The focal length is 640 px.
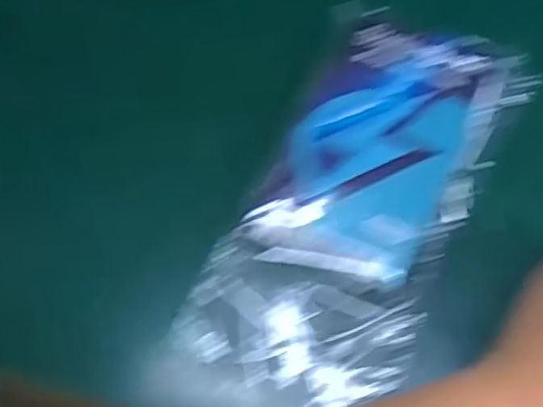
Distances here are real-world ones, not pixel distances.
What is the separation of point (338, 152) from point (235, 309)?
0.287 ft

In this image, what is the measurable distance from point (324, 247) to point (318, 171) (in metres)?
0.037

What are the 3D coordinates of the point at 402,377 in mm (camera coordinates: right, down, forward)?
(57, 76, 270)

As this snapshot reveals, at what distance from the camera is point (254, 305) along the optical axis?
0.933 ft

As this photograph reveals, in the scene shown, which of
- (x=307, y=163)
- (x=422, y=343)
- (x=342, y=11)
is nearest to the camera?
(x=422, y=343)

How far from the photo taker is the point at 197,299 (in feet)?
0.930

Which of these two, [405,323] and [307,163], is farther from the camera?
[307,163]

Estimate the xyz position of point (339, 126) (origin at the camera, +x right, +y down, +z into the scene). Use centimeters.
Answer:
(3.3, -3.7, 30.7)

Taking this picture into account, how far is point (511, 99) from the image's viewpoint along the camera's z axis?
12.28 inches

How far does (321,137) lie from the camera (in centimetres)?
30.7

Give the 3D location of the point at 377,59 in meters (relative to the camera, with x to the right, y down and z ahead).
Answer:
(0.053, -0.072, 0.320)

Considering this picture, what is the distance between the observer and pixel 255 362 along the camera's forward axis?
27.7cm

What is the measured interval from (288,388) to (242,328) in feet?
0.110

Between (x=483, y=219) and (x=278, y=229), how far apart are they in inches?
3.93

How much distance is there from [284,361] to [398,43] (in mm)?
167

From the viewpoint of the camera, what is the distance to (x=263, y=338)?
0.280m

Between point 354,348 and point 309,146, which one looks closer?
point 354,348

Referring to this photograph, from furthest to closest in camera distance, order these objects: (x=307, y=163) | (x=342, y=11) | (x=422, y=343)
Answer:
1. (x=342, y=11)
2. (x=307, y=163)
3. (x=422, y=343)

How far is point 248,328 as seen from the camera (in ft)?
0.922

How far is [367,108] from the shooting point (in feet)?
1.014

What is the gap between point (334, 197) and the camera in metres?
0.296
